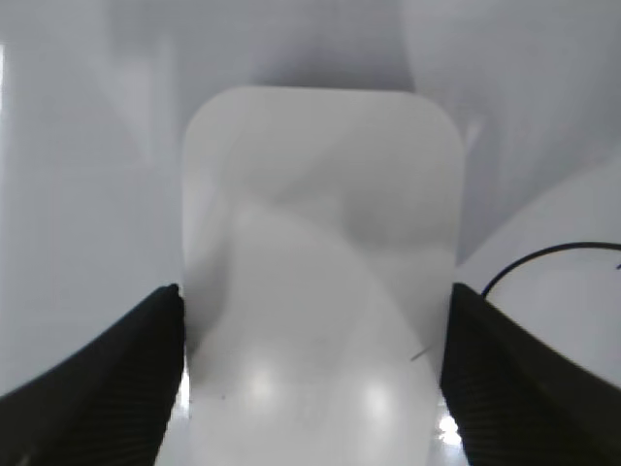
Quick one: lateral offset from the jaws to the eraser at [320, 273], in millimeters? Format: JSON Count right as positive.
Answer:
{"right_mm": 3}
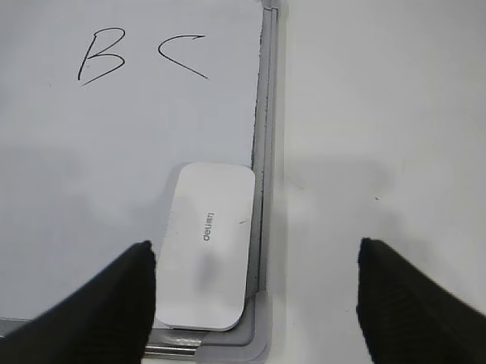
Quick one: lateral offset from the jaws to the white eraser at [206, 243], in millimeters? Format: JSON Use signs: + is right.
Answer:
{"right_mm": -32}
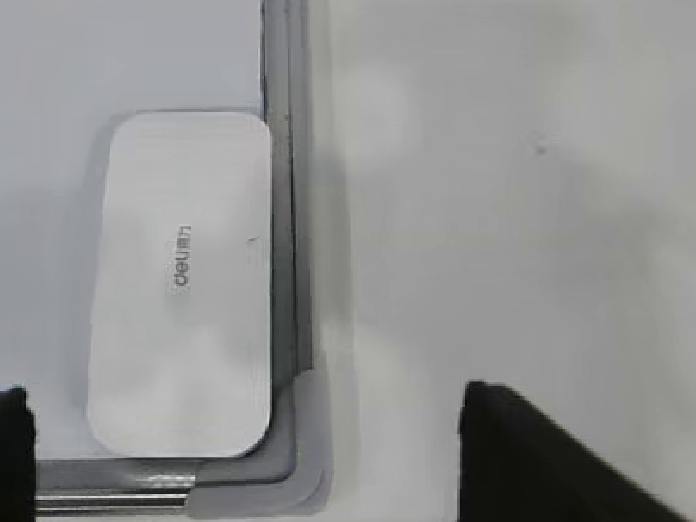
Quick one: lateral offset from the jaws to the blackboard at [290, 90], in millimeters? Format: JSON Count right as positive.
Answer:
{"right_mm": 25}
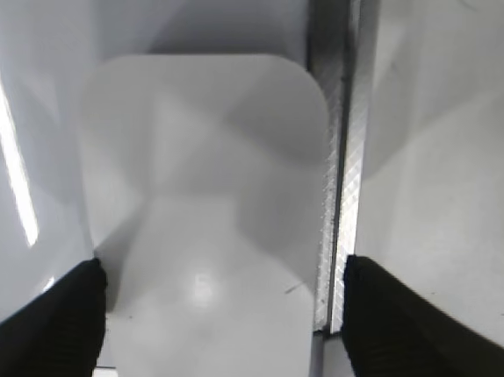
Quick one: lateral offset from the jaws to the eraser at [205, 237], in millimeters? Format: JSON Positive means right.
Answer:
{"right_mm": -4}
